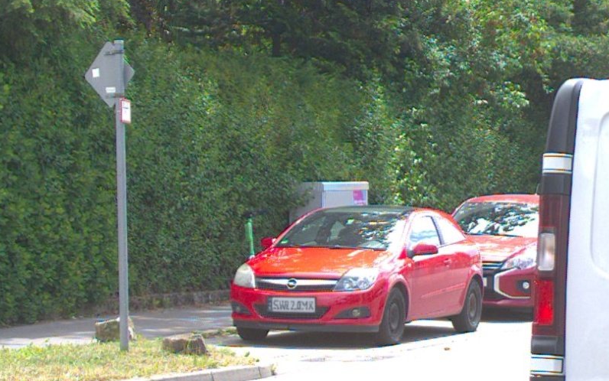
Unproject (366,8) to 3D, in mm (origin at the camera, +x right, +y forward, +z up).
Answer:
(953, 39905, 2744)

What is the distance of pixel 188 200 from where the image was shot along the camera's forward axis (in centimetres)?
3193

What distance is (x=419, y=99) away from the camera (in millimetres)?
40489

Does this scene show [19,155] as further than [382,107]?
No

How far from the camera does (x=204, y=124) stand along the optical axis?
32268 millimetres

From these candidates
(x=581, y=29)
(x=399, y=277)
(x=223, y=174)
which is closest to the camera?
(x=399, y=277)

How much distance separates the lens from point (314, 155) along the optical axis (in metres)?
35.4

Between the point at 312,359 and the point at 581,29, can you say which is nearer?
the point at 312,359

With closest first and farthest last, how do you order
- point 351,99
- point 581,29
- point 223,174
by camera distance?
point 223,174 < point 351,99 < point 581,29

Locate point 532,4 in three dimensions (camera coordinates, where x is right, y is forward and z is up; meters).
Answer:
(3.66, 41.95, 2.97)

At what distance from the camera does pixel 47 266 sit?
28132mm

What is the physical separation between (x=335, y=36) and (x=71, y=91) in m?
11.5

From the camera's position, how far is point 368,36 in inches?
1583

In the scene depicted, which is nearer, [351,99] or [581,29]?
[351,99]

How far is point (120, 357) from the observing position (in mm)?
22689

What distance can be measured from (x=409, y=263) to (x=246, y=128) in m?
7.11

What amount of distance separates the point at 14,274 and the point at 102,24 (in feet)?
9.12

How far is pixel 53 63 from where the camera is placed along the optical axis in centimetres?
2908

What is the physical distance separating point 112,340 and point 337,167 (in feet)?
32.4

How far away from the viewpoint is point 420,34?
4089cm

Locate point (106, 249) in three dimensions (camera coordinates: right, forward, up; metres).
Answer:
(-2.22, 29.49, -0.65)

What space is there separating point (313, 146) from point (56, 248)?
776 cm

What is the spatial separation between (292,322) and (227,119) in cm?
664
